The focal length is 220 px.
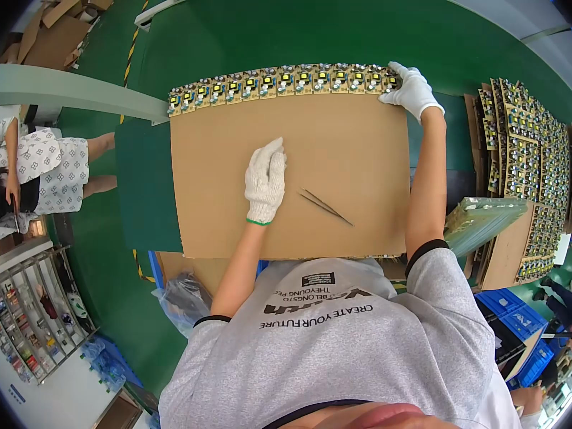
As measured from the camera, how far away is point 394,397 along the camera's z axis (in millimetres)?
120

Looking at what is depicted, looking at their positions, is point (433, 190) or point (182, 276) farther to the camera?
point (182, 276)

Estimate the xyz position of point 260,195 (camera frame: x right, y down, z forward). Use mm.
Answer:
(-41, -32, 362)

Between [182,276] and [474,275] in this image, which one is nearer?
[474,275]

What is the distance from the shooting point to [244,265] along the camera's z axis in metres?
0.359

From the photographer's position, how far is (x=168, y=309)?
0.780 meters

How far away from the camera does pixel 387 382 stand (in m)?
0.138

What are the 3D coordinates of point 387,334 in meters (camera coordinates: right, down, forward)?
(0.105, 0.125, 0.189)

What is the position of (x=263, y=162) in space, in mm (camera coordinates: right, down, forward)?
(-38, -85, 352)

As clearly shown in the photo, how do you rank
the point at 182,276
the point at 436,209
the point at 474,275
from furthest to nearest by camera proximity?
the point at 182,276, the point at 474,275, the point at 436,209

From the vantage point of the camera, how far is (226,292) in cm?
33.6

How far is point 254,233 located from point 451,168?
1.541 feet

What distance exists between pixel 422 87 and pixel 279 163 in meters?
0.286

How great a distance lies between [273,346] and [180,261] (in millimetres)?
722

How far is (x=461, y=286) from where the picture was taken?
190 millimetres

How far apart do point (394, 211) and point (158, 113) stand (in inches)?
20.98

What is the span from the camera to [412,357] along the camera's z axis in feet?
0.489

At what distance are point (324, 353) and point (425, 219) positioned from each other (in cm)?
24.1

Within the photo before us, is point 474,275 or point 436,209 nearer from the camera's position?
point 436,209

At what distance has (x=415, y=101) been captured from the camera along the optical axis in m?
0.282

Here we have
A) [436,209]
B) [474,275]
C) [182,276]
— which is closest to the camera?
[436,209]

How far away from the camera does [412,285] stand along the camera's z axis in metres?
0.259

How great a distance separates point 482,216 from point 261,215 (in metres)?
0.367
